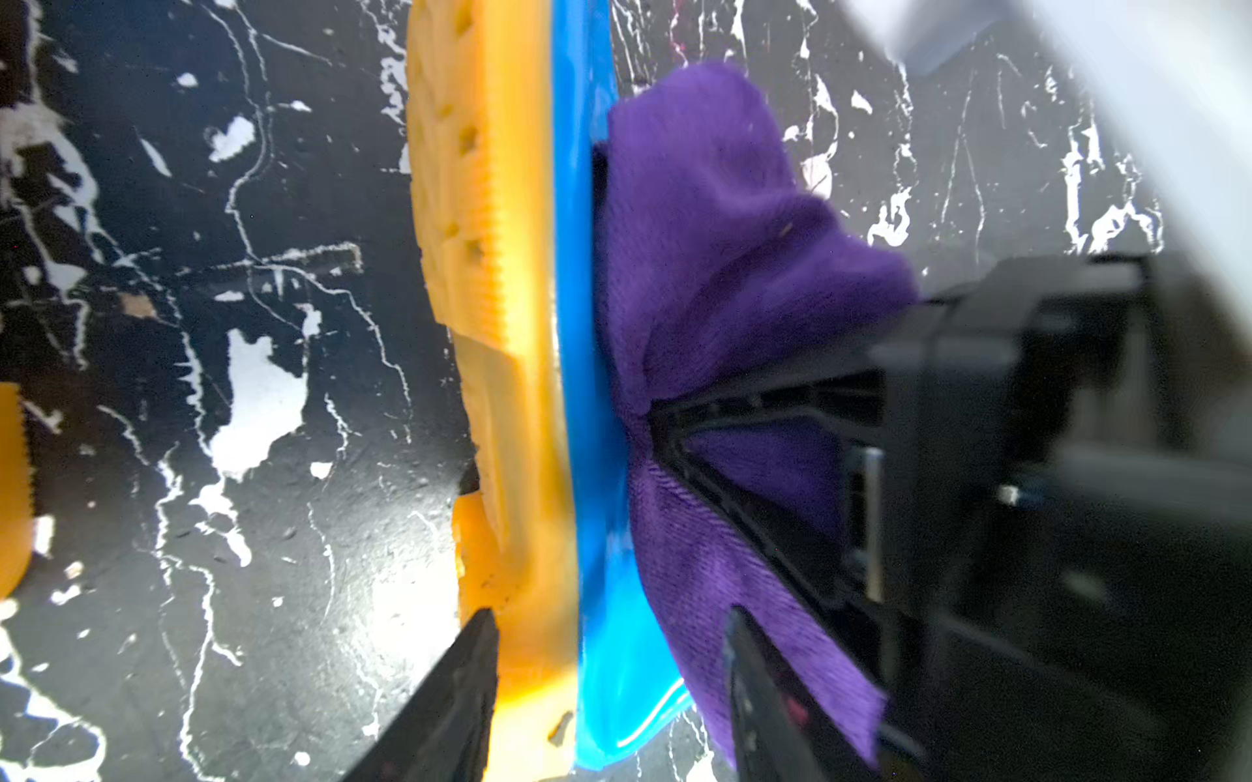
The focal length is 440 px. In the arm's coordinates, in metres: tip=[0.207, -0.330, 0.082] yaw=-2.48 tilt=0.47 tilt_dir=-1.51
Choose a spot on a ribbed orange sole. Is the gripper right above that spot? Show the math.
Ribbed orange sole: pixel (475, 271)
Where the gripper would land: (601, 604)
Offset right in the picture ≈ -0.026 m
Offset up in the picture ≈ 0.071 m
Picture right, in the arm's axes = (cos(yaw), sin(yaw)) = (cos(-2.48), sin(-2.48)) = (-0.789, -0.614)
Picture up, in the arm's axes = (-sin(yaw), cos(yaw)) = (0.614, -0.789)
Move = offset right × picture right + offset up × picture up = -0.026 × (-0.789, -0.614) + 0.071 × (0.614, -0.789) = (0.064, -0.040) m
Target = tip + move = (0.207, -0.330) + (0.064, -0.040) = (0.271, -0.370) m
Distance to move = √(0.064² + (-0.040)²) = 0.075 m
Lined up (within 0.02 m)? 0.075 ≥ 0.02, so no
